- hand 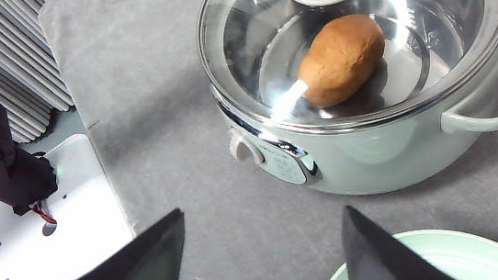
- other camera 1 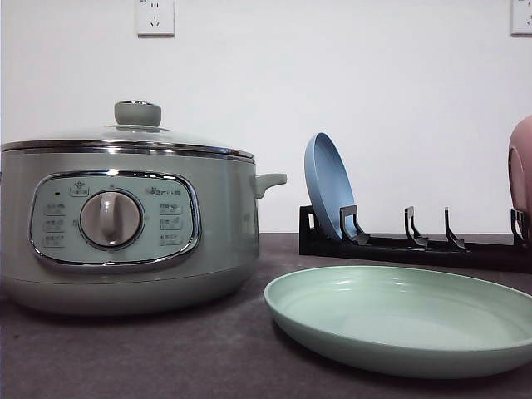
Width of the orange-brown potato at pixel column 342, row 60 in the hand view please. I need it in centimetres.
5.7
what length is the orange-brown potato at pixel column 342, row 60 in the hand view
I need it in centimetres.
8.8
